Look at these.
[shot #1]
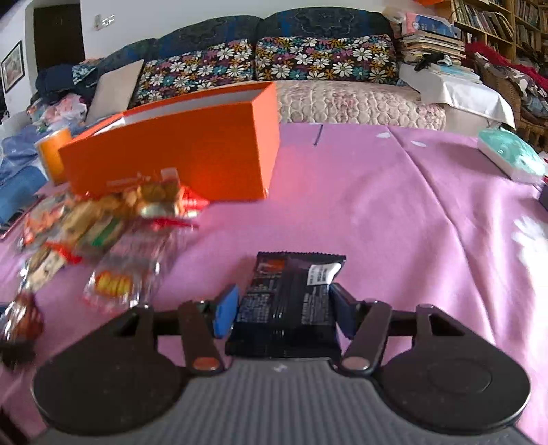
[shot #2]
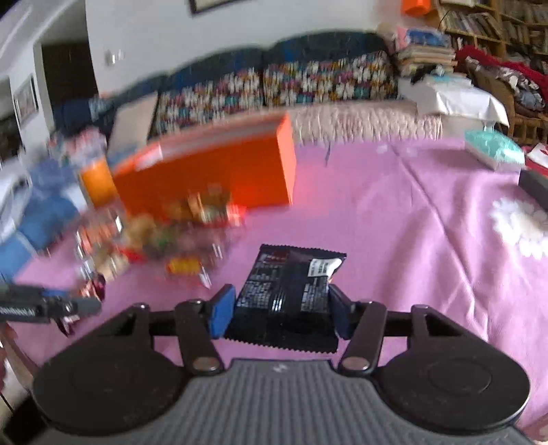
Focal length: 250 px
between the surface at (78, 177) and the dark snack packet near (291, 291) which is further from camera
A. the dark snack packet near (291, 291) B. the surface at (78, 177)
B. the surface at (78, 177)
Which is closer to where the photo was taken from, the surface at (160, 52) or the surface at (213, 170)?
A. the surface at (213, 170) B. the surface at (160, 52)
A. the surface at (213, 170)
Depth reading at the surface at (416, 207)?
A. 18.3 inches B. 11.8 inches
B. 11.8 inches
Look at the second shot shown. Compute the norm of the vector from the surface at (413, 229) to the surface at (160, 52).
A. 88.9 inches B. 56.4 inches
A. 88.9 inches
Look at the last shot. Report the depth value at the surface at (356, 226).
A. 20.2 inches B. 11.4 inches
B. 11.4 inches
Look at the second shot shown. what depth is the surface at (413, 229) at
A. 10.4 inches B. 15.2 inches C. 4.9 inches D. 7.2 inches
A. 10.4 inches
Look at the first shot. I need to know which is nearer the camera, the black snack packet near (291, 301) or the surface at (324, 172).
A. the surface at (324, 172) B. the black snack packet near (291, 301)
B. the black snack packet near (291, 301)
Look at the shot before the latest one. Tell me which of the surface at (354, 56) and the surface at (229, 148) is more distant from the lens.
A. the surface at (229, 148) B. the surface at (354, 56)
B. the surface at (354, 56)
